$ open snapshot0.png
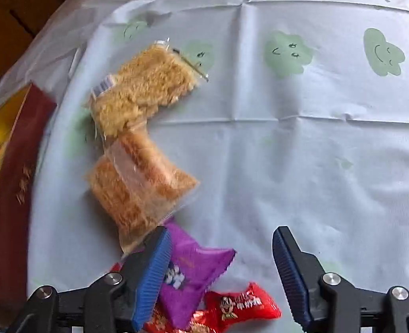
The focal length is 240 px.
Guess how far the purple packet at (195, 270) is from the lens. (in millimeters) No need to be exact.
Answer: That's 122 mm.
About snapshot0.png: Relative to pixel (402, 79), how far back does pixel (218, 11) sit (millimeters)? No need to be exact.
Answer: By about 98 mm.
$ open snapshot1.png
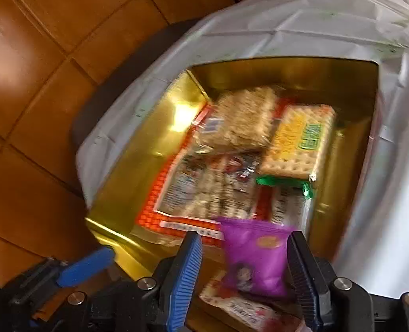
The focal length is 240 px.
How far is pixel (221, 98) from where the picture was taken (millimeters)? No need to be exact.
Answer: 307 mm.
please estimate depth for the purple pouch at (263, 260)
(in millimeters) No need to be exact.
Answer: Somewhere near 147 mm.
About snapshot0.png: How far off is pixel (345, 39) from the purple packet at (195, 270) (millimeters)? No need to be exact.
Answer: Roughly 234 mm.
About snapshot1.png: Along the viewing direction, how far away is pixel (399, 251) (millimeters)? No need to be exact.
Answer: 131 mm.
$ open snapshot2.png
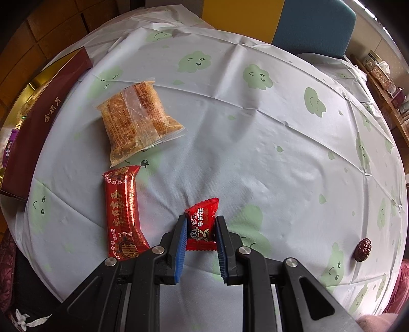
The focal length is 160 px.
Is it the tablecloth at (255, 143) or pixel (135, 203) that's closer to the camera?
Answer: That would be pixel (135, 203).
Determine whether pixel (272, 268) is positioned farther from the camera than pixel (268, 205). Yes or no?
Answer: no
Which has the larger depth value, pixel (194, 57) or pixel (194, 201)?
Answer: Pixel (194, 57) is further away.
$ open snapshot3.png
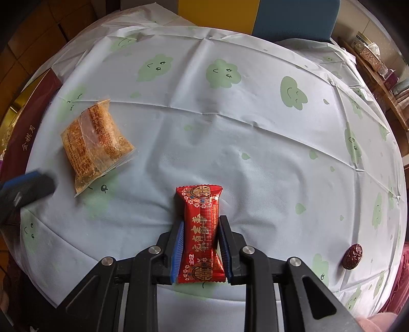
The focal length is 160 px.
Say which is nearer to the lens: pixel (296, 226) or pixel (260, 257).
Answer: Pixel (260, 257), I think.
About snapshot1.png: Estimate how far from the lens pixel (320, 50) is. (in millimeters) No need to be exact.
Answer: 297 mm from the camera.
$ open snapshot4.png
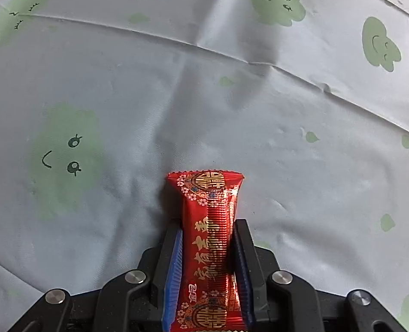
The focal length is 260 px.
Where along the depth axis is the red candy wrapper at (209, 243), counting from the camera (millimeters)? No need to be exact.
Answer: About 109 mm from the camera.
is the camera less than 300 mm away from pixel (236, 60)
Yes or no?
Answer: yes
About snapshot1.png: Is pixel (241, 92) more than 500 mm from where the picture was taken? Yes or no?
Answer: no
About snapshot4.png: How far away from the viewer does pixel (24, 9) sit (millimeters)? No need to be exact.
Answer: Somewhere near 158 mm.
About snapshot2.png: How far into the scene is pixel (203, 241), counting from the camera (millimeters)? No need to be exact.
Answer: I'd estimate 111 mm.
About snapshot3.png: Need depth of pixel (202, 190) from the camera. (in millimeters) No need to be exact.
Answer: The camera is 121 mm from pixel (202, 190).
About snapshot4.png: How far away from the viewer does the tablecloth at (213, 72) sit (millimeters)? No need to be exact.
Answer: Its depth is about 151 mm.
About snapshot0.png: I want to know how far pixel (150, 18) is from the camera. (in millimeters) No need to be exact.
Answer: Roughly 285 mm.
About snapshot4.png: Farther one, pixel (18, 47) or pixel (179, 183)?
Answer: Probably pixel (18, 47).
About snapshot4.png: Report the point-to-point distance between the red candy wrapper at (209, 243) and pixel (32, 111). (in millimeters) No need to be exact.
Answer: About 130 mm apart.
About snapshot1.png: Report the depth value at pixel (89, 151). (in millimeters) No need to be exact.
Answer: Looks like 512 mm.
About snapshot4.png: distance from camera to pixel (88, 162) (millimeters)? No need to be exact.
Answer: About 130 mm.
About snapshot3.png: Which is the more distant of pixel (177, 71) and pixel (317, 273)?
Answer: The farther one is pixel (177, 71).
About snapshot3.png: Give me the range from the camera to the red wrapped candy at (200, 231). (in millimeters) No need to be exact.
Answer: It's 106 mm away.
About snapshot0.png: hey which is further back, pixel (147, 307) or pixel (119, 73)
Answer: It would be pixel (119, 73).
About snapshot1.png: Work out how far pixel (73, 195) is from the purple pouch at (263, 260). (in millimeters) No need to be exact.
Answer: Approximately 973 mm.
